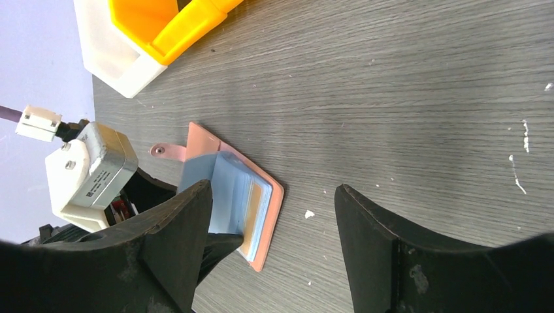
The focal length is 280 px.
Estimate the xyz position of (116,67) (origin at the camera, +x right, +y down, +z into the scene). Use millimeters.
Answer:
(-224, -125, 388)

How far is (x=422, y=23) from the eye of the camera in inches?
6.72

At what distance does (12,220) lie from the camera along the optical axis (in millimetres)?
590

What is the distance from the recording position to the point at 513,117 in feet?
0.479

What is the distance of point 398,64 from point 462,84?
0.040 m

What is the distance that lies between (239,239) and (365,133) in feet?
0.541

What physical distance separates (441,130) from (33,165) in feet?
2.504

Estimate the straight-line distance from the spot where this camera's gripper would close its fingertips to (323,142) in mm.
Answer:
91

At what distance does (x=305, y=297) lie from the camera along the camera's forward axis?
254 mm

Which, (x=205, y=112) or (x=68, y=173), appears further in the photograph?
(x=205, y=112)

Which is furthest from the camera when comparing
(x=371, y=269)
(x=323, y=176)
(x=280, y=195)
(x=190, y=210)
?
(x=280, y=195)

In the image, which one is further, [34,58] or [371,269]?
[34,58]

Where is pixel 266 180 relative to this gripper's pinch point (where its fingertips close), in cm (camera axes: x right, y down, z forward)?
(-0.8, 0.5, 11.8)

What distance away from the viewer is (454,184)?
167 mm

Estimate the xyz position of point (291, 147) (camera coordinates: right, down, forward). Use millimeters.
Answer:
(11, -9, 248)

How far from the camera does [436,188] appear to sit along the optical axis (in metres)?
0.174

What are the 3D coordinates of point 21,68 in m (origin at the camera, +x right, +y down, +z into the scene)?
(-0.524, -0.182, 0.569)

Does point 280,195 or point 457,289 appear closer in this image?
point 457,289

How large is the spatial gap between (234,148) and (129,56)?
0.234 m

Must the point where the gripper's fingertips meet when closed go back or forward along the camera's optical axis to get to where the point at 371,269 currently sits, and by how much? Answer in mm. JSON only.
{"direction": "back", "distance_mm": 58}

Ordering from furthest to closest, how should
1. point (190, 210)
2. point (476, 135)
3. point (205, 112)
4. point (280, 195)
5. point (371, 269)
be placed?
point (205, 112) > point (280, 195) > point (476, 135) > point (190, 210) > point (371, 269)

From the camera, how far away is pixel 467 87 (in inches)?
6.22

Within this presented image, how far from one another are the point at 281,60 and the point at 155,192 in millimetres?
168

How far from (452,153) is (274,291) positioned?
0.682 feet

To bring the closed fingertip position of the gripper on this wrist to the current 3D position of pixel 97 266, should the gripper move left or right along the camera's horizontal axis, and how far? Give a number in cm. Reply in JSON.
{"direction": "left", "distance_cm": 3.2}

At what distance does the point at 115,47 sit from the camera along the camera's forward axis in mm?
388

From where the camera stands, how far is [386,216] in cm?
9.7
